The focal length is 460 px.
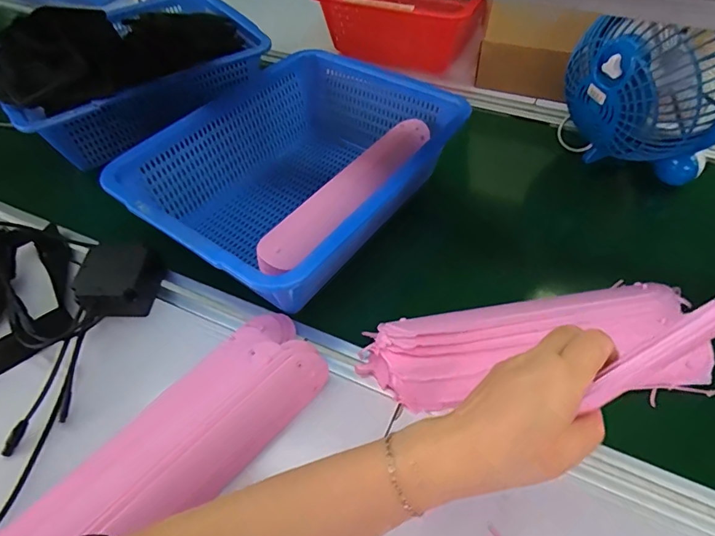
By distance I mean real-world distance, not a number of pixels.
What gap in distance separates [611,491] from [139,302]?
50.5 cm

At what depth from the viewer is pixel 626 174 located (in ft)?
2.332

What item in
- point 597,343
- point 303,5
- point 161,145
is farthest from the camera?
point 303,5

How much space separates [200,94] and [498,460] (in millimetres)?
661

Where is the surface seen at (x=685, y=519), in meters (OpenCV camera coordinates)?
(0.276, 0.212, 0.389)

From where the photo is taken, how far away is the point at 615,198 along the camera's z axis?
75.3cm

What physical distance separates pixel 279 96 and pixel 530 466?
603 millimetres

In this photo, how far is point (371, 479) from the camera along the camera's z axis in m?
0.278

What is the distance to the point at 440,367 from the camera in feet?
1.433

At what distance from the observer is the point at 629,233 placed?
2.498 feet

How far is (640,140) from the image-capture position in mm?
583

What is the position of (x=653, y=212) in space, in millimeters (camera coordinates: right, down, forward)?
(459, -85, 712)

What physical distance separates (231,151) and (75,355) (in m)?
0.330

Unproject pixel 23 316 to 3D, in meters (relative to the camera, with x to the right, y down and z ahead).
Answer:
(-0.361, 0.052, 0.501)

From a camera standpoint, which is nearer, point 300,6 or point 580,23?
point 580,23

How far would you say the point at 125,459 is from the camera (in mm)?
407

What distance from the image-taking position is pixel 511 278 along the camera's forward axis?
0.919 m

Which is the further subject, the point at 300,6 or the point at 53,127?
the point at 300,6

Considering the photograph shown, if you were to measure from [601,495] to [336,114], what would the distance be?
61.5 cm

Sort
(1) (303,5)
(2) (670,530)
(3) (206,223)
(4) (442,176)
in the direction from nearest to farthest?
(2) (670,530), (3) (206,223), (4) (442,176), (1) (303,5)

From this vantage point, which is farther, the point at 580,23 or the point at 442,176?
the point at 442,176

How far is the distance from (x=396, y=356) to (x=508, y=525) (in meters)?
0.167

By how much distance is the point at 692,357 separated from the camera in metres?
0.449
